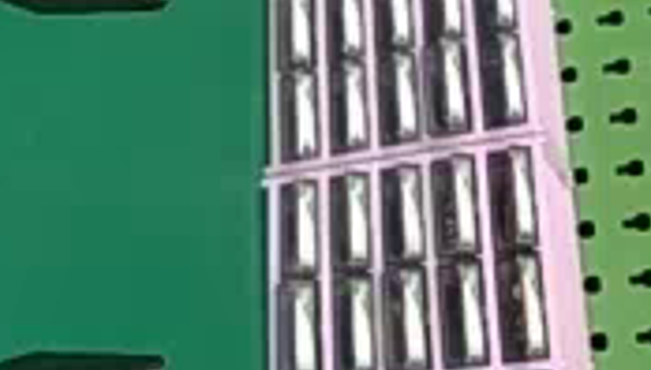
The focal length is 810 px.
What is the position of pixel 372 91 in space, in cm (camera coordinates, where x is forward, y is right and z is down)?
(63.8, 3.8, -7.3)

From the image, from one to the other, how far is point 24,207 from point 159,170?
106 mm

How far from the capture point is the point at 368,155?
2.049ft

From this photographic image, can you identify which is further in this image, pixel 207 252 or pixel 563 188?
pixel 563 188

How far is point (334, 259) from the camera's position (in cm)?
61.2

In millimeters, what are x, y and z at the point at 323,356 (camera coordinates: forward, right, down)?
(599, 1, 124)

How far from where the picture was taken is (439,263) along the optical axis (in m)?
0.58

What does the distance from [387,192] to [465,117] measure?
0.08 m

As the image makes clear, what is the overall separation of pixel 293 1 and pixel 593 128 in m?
0.28

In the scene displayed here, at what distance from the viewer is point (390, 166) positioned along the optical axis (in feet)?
2.01

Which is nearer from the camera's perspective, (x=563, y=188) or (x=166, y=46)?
(x=166, y=46)

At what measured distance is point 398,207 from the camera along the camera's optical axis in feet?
1.98

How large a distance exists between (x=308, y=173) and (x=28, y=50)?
0.22 meters

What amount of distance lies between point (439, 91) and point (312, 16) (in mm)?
131

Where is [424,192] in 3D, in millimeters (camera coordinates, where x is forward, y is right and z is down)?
(594, 74, 5)

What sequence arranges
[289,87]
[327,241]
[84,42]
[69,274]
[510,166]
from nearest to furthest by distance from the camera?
[69,274], [84,42], [510,166], [327,241], [289,87]

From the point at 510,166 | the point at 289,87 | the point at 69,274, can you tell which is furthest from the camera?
the point at 289,87

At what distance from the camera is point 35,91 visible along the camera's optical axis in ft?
1.61

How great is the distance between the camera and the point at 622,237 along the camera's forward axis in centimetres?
67.2

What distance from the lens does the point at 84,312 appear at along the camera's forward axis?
0.49 m

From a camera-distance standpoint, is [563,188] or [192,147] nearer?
[192,147]

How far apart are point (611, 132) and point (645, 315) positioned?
0.551 ft

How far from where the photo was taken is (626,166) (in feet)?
2.25
